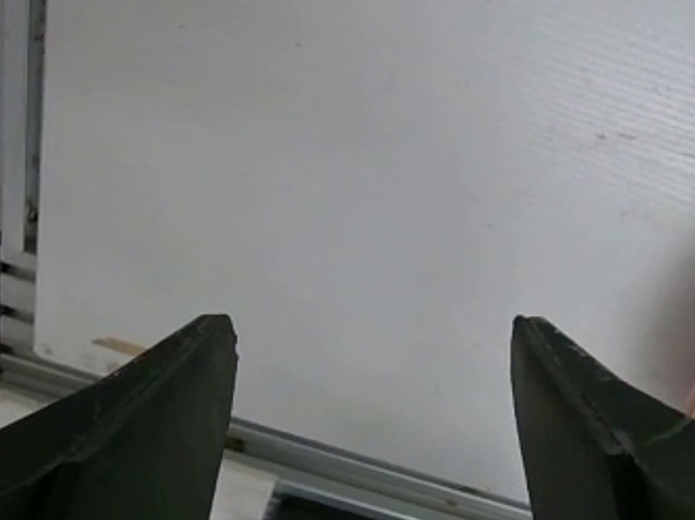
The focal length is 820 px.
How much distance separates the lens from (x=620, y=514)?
0.238 ft

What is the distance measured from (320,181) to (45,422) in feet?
0.745

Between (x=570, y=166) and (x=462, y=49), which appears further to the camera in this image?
(x=570, y=166)

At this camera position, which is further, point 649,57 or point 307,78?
point 307,78

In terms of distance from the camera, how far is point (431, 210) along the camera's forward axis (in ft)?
1.036

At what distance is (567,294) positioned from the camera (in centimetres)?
32.9

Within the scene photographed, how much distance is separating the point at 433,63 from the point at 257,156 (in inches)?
3.08

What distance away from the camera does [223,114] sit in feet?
1.002

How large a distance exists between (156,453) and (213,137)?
219mm

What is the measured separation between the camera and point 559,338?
0.124 meters

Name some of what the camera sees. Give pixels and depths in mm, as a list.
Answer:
- table [414, 42]: 274 mm

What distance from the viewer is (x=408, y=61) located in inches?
10.98

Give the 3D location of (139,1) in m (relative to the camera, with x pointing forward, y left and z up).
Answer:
(0.283, 0.071, 0.089)

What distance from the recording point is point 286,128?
0.999ft

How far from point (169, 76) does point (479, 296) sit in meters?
0.149

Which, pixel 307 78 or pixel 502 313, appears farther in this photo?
pixel 502 313

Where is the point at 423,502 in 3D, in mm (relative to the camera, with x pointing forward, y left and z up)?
(433, -40, -127)

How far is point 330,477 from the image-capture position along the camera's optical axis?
434 millimetres
